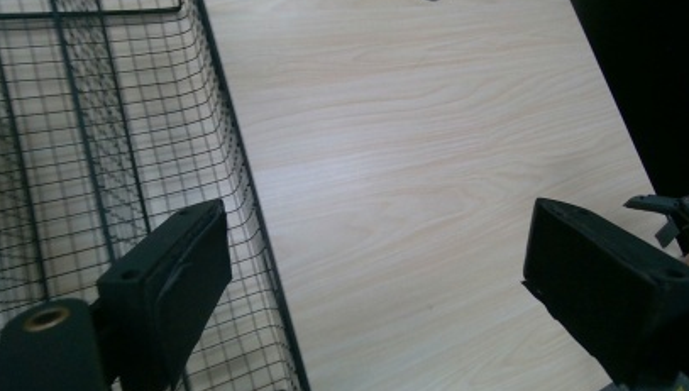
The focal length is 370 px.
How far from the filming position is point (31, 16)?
29.7 cm

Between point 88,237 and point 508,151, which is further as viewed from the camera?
point 508,151

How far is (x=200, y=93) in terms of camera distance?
1.094ft

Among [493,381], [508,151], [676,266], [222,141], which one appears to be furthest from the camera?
[508,151]

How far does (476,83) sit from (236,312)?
1.215ft

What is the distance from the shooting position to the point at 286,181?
1.122 ft

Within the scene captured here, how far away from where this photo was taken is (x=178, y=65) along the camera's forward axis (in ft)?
1.09

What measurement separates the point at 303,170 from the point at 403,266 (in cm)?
13.5

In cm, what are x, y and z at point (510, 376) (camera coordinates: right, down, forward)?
(16.8, 18.4, 37.2)

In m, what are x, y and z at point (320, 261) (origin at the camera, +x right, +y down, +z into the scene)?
(-0.022, 0.060, 0.336)

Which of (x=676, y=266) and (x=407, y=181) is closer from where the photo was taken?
(x=676, y=266)

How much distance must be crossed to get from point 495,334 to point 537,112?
0.28 metres

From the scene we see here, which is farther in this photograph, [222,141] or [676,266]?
[222,141]

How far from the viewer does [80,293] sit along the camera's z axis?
0.27 metres

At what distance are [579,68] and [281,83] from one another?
0.43m

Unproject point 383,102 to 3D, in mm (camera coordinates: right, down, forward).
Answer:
(42, -100, 397)

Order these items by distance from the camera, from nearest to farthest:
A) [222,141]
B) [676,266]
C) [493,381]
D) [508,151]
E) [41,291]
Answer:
[676,266]
[41,291]
[222,141]
[493,381]
[508,151]

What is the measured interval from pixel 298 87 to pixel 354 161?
93 millimetres

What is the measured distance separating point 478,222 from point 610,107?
0.30 m

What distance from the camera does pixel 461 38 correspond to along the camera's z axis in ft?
1.50

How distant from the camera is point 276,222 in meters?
0.33

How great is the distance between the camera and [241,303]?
308 millimetres

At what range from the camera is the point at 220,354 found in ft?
0.97
